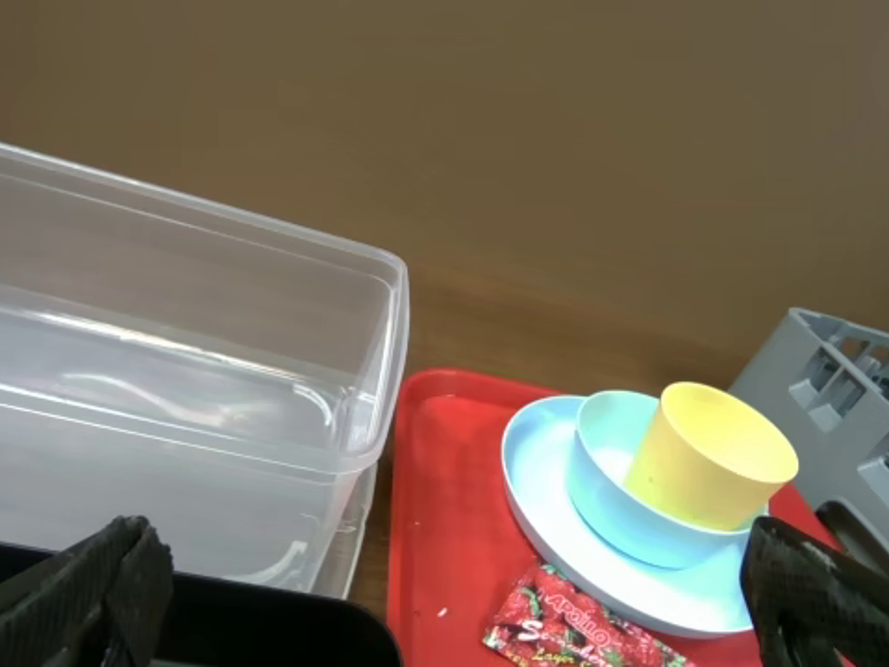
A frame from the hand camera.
### If a scanner moves across this frame left to right, which of the yellow cup near (x=701, y=462) or the crinkled red printed wrapper near (x=552, y=629) gets scanned earlier?
the crinkled red printed wrapper

### Moving sideways, through which edge could the blue plate near (x=684, y=603) leave the frame after the shorter trip: right or left?
right

### Would nudging the yellow cup near (x=701, y=462) rightward in the camera's view give it more room from the crinkled red printed wrapper near (x=552, y=629)?
yes

